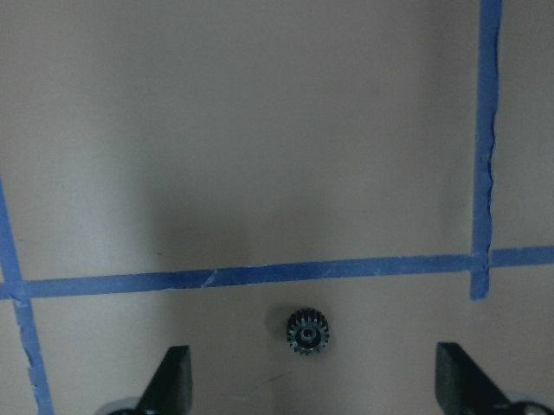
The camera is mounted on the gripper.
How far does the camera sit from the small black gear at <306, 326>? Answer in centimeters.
21.0
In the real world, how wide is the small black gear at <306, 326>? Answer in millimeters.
22
